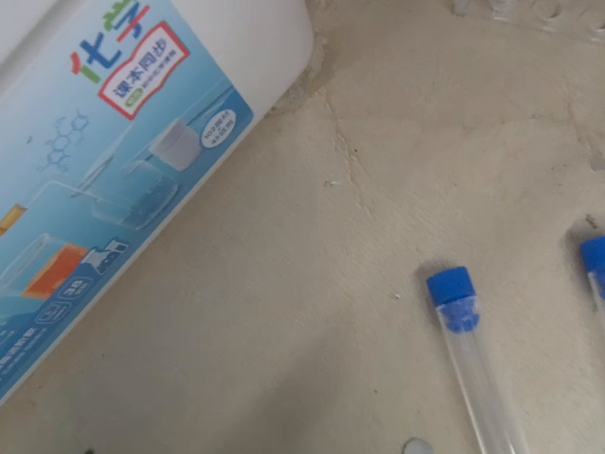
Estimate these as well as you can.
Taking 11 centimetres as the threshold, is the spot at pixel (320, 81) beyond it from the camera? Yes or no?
Yes
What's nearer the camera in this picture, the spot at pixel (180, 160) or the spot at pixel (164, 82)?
The spot at pixel (164, 82)
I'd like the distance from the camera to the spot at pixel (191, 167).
Around 20.5 centimetres
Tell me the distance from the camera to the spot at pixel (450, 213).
Around 20.0 centimetres
